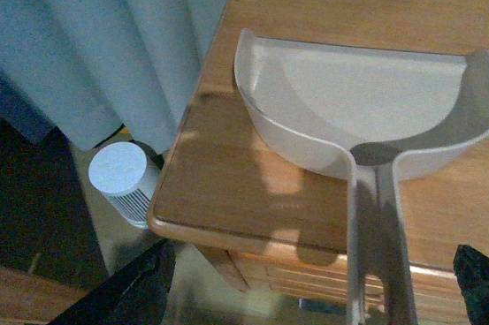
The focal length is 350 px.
the dustpan at 372,114 left/right from fingers (mm; use signs: + is left): -73
the dustpan at 372,114 ahead of fingertips along the approach axis (mm): 230
